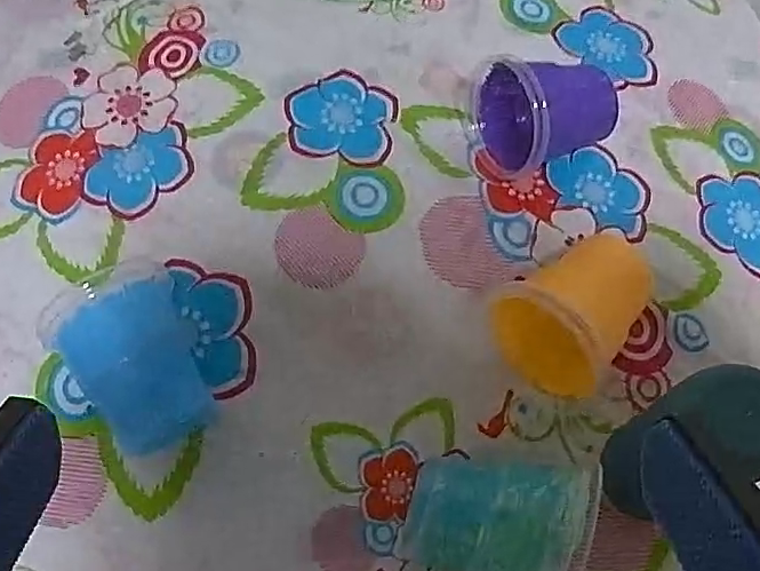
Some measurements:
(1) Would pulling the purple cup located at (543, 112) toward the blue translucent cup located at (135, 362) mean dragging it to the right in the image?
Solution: no
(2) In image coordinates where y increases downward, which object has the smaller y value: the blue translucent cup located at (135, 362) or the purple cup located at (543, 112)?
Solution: the purple cup
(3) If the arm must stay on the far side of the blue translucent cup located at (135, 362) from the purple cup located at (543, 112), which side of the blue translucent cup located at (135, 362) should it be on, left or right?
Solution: left
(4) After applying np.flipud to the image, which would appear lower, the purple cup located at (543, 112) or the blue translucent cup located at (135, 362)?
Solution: the purple cup
